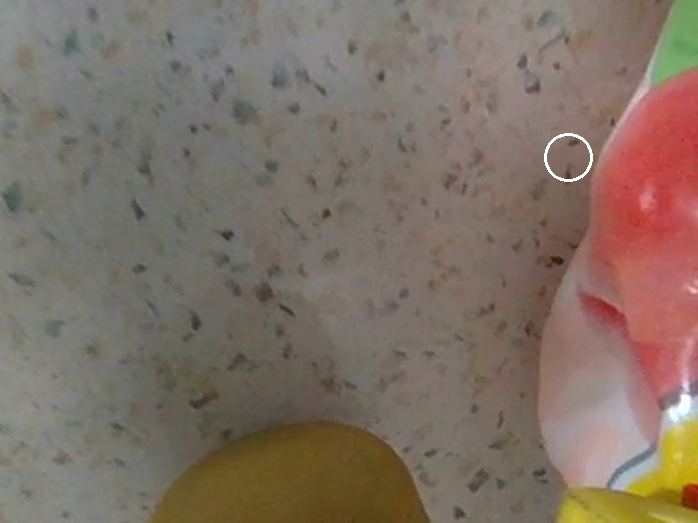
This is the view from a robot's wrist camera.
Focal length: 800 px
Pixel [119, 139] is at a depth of 11.0 cm.
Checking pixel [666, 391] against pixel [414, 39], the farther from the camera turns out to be pixel [414, 39].
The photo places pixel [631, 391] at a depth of 10.2 cm.
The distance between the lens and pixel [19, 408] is 12.1 cm.
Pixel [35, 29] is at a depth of 10.1 cm.
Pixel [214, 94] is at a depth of 11.2 cm.
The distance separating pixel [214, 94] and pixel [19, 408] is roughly 5.8 cm.
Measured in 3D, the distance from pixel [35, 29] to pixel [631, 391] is 8.9 cm.
